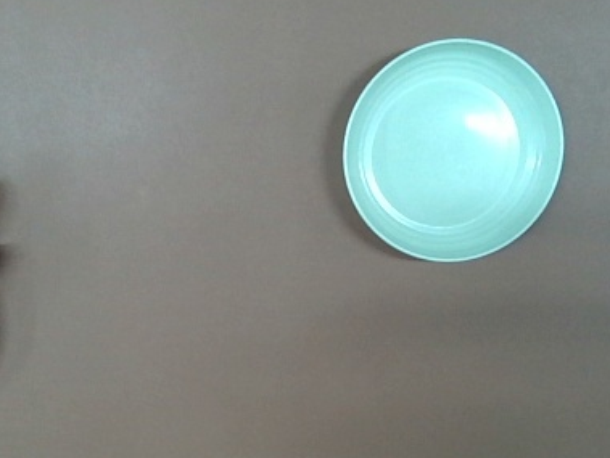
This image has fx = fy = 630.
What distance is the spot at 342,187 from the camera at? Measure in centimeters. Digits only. 60.3
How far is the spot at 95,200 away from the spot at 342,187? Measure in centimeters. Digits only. 23.7
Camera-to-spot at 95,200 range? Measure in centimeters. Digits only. 59.2
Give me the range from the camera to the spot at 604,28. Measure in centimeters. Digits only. 59.7
